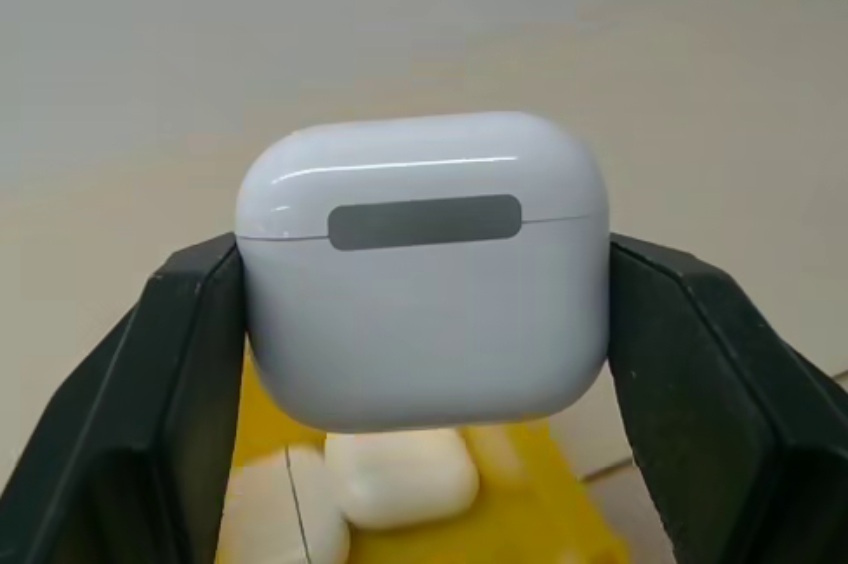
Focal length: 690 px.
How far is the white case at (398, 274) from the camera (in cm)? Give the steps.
True size ≈ 4.7 cm
Edges: (246, 285), (606, 259)
Size in the image = √((606 - 246)² + (285 - 259)²) = 361 px
Depth = focal length × true size / size in the image = 690 × 4.7 / 361 = 9.0 cm
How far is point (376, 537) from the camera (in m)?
0.225
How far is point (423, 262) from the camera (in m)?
0.088
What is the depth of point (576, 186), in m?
0.086
